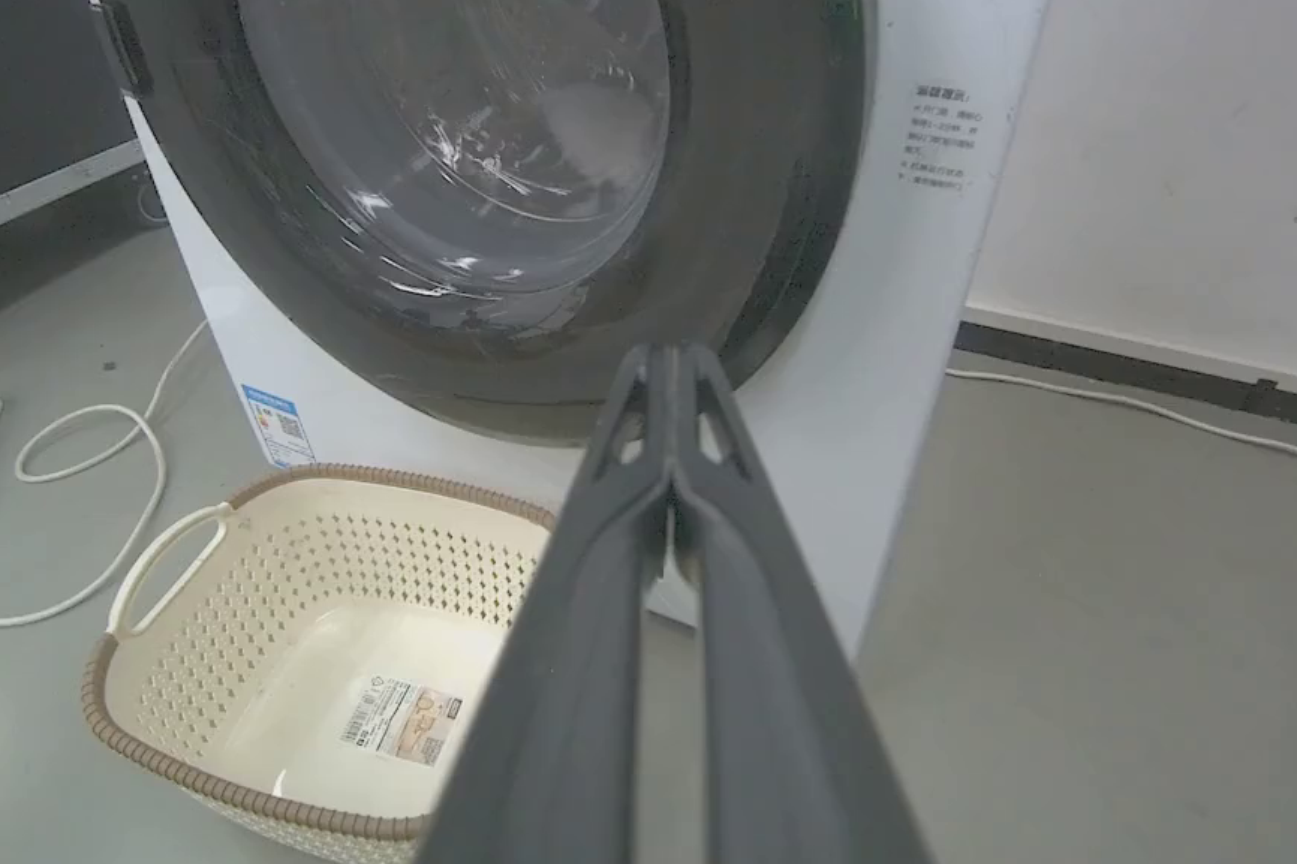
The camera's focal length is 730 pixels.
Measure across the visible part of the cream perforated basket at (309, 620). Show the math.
Real size ≈ 25.3 cm
Endpoints: (229, 815), (372, 469)
Size in the image = √((372 - 229)² + (815 - 469)²) = 374 px
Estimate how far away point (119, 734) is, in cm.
41.9
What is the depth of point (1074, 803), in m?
0.522
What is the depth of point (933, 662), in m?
0.618
